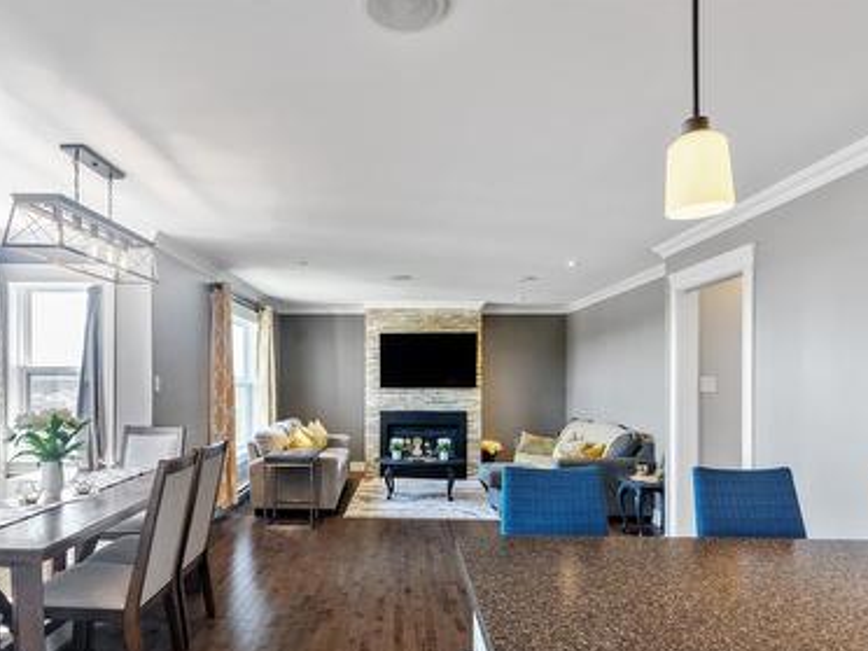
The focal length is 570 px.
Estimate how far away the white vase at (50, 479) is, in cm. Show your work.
Edges: (51, 461), (53, 502)
Real span ≈ 21.5 cm
Span in the image = √((53 - 51)² + (502 - 461)²) = 41 px
Depth = focal length × real span / span in the image = 570 × 21.5 / 41 = 298.9 cm
